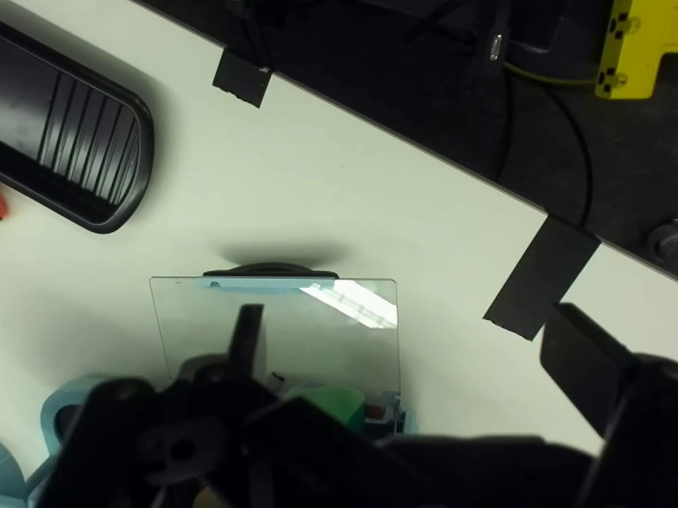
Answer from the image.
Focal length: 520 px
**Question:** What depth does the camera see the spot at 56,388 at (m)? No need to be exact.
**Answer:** Looks like 0.66 meters.

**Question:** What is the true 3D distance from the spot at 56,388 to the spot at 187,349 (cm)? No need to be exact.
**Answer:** Close to 22 centimeters.

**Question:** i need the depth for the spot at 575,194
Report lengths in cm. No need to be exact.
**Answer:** It's about 124 centimeters away.

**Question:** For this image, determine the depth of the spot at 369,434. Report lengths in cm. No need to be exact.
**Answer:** It's roughly 50 centimeters from the lens.

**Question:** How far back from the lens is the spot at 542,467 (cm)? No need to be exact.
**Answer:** Estimated at 9 centimeters.

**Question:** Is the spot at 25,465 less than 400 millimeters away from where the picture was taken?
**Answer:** no

